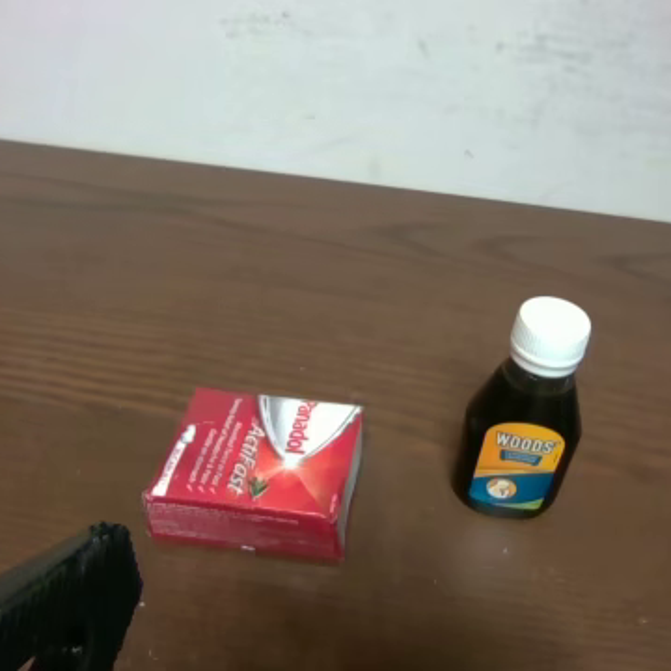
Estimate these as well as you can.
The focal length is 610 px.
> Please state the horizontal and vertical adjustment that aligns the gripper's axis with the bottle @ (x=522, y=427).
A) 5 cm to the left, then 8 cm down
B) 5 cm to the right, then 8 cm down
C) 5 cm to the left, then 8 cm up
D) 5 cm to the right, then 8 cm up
B
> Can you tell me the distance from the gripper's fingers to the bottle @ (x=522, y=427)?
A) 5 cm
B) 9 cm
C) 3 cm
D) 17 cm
D
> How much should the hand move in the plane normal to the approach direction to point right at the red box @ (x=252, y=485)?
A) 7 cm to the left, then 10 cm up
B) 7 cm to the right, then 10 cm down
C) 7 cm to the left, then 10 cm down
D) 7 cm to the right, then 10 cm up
C
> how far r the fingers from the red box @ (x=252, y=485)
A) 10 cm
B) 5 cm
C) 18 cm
C
